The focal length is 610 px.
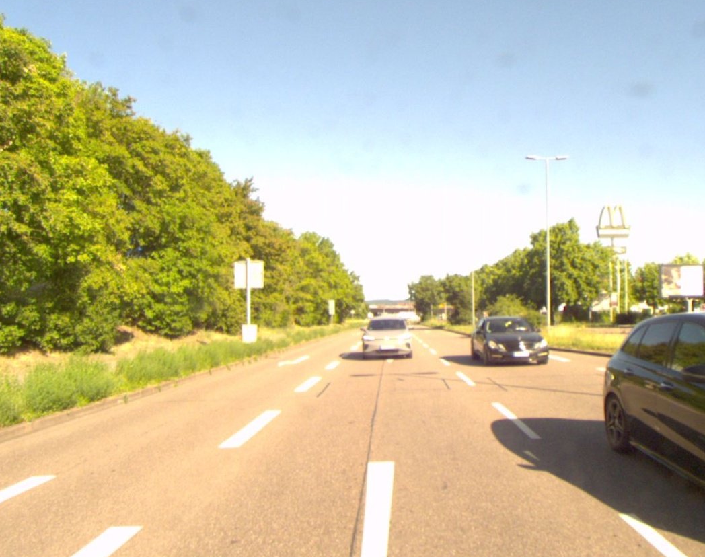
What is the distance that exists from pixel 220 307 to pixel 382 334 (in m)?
16.5

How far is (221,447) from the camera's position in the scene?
8219 millimetres

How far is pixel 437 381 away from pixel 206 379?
6.88 m

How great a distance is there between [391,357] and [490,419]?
1480cm

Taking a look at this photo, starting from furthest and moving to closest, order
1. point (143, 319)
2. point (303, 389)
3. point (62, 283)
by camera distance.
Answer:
point (143, 319) → point (62, 283) → point (303, 389)

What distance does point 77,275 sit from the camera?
798 inches

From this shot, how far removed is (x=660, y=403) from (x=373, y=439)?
4.06 m

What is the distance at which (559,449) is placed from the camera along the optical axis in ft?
23.6

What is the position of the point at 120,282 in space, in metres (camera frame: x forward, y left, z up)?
(21.47, 7.80, -0.21)

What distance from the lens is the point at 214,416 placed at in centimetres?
1107

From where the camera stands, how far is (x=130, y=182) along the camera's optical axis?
30766mm

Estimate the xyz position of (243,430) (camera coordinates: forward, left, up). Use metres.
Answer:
(9.48, 1.65, -2.37)

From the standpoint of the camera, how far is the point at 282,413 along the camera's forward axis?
10978 mm

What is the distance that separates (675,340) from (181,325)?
26.9 m

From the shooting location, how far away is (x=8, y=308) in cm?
1737

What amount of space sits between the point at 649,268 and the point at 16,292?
74940 mm

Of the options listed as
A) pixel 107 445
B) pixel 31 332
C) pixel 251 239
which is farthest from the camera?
pixel 251 239

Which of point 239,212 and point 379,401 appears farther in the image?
point 239,212

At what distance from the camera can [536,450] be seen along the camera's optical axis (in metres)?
7.19

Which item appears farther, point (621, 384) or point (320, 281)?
point (320, 281)

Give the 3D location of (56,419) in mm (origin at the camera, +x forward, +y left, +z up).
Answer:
(10245, 4826, -2336)

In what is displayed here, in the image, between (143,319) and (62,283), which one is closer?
(62,283)

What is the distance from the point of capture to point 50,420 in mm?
10087
